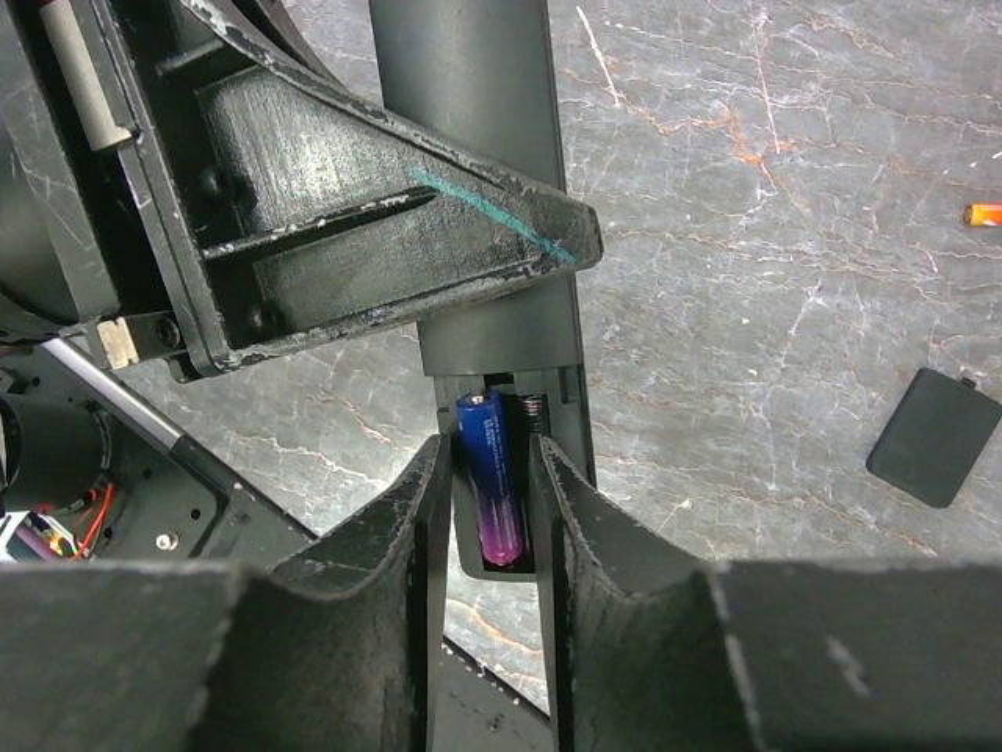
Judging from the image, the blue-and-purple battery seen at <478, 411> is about 43 millimetres long.
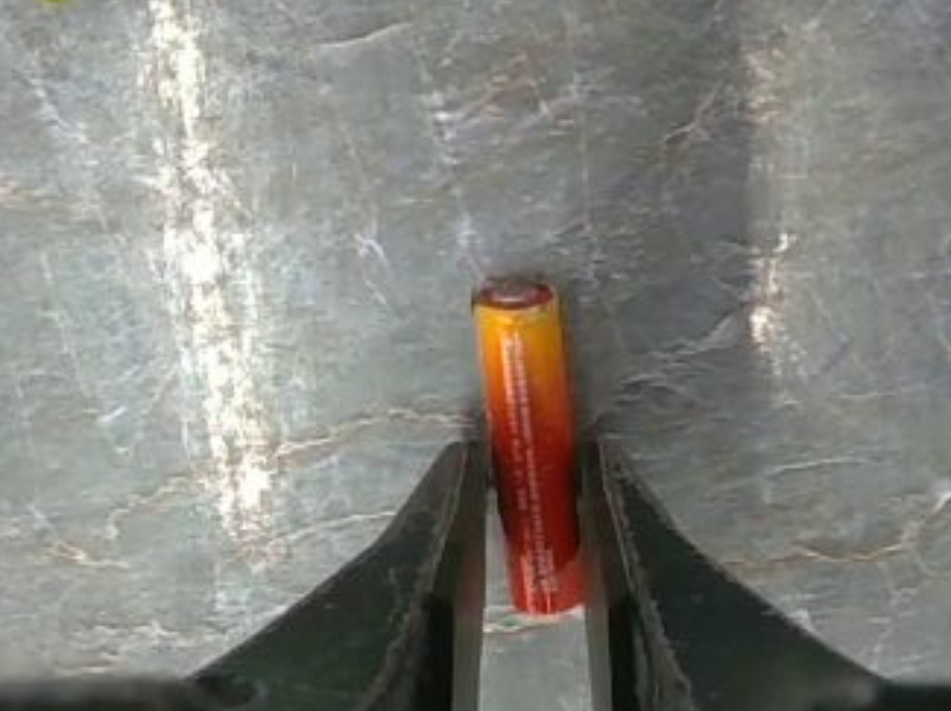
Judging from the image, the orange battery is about 45 millimetres long.
